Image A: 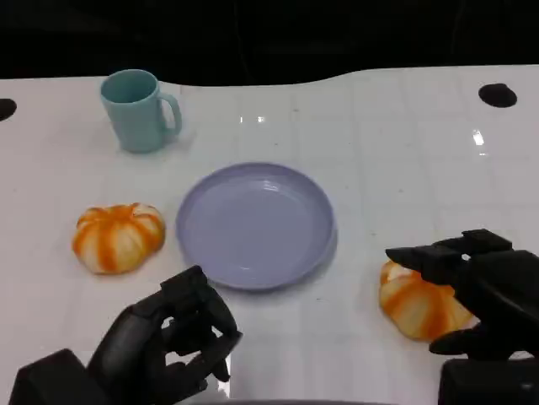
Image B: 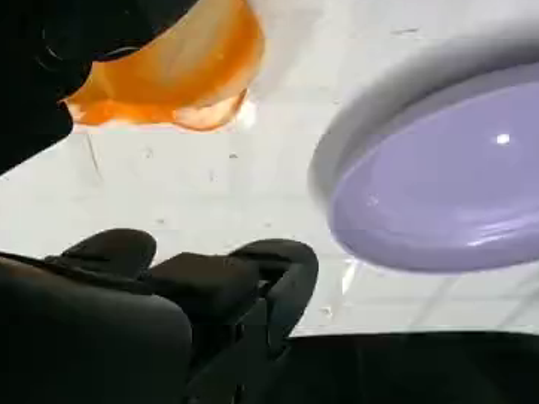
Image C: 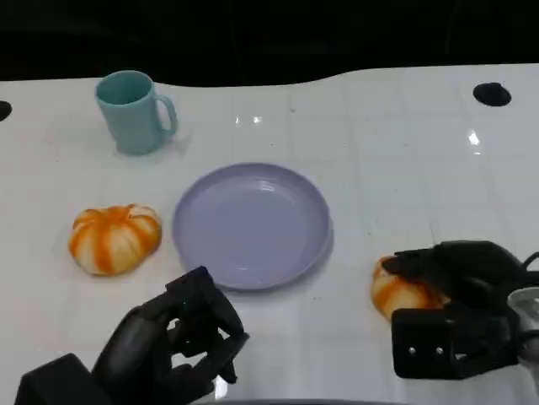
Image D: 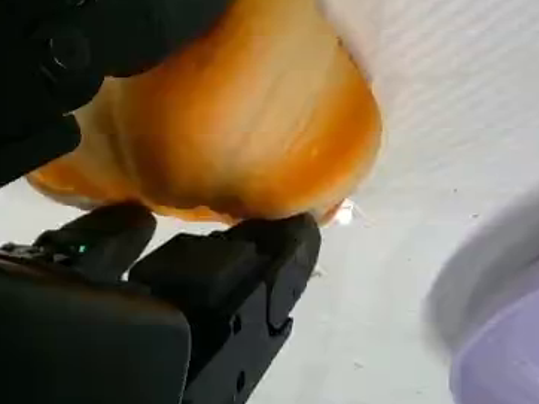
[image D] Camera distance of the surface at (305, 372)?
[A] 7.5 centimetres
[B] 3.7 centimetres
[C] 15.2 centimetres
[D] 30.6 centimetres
[D]
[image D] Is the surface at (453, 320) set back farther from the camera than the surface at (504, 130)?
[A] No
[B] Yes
[B]
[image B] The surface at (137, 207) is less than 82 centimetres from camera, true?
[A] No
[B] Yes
[B]
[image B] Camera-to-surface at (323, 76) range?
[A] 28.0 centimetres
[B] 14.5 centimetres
[A]
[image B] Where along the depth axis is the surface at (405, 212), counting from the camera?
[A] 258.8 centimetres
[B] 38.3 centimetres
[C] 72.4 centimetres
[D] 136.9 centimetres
[B]
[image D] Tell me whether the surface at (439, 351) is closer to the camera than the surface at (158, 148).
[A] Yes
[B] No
[B]
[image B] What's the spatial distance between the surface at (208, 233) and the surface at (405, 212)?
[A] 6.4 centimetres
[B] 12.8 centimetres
[B]
